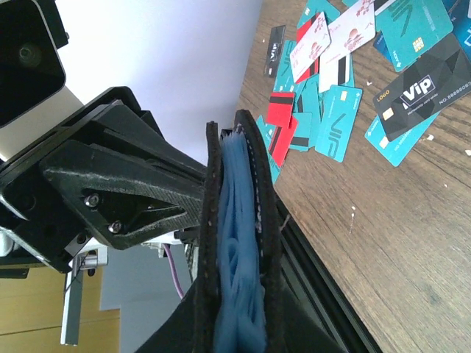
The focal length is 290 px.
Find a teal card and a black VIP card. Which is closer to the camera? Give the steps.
Teal card: pixel (341, 99), depth ≈ 34.4 cm
Black VIP card: pixel (437, 80), depth ≈ 23.8 cm
Compare the depths: 23.8 < 34.4
Closer to the camera: black VIP card
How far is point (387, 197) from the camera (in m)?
0.282
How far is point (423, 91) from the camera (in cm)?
24.9
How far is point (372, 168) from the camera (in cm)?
30.0
